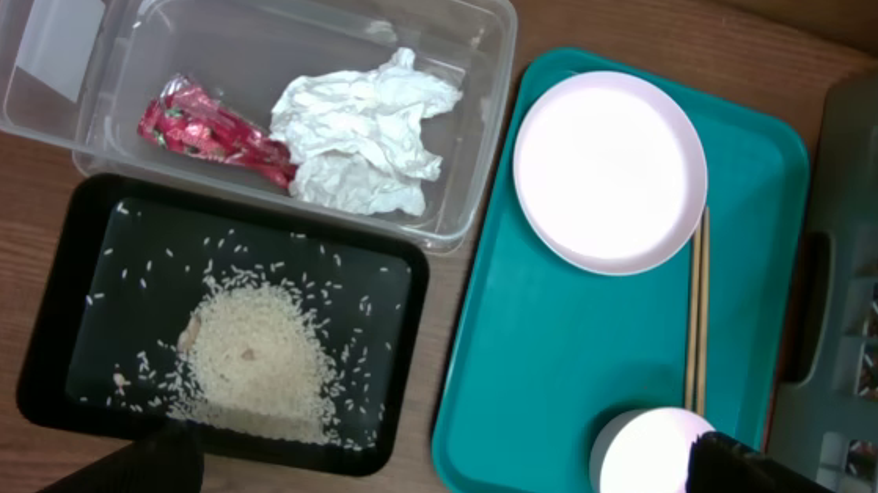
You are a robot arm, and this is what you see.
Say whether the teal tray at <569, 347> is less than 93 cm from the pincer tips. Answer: yes
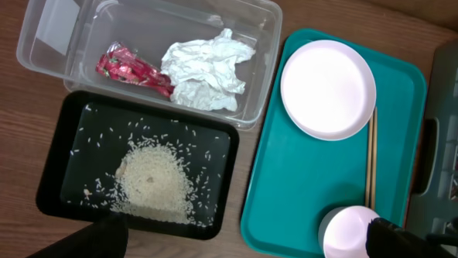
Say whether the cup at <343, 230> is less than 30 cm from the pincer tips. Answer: no
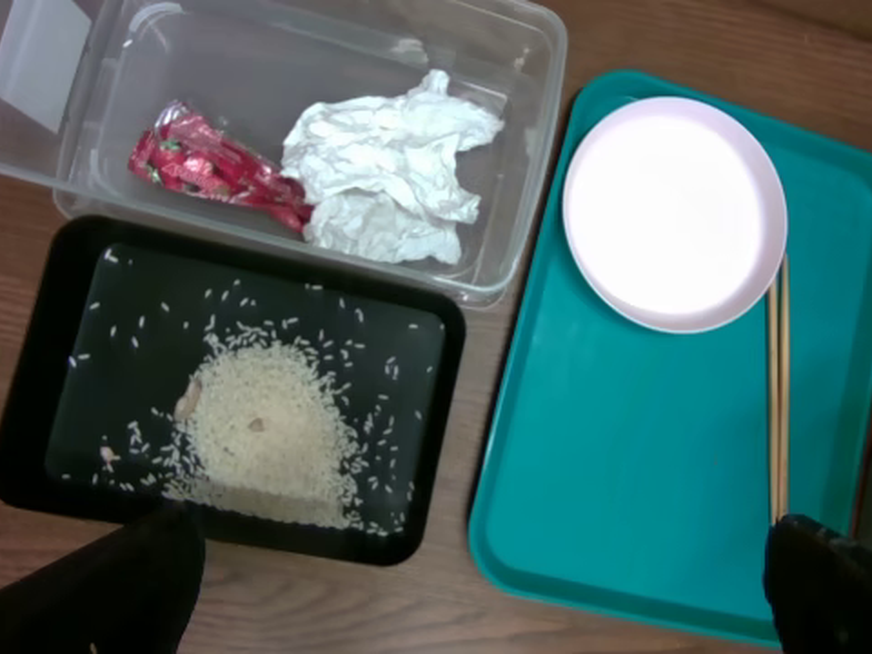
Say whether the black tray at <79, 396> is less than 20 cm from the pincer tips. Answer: no
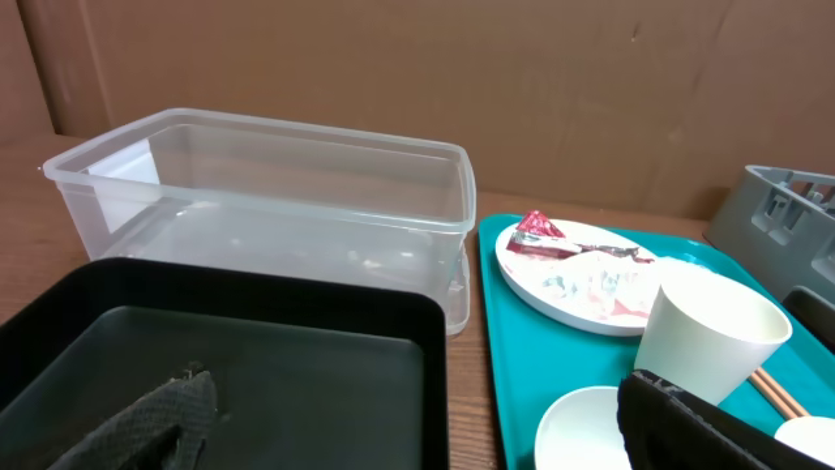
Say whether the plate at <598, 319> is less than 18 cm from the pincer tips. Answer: no
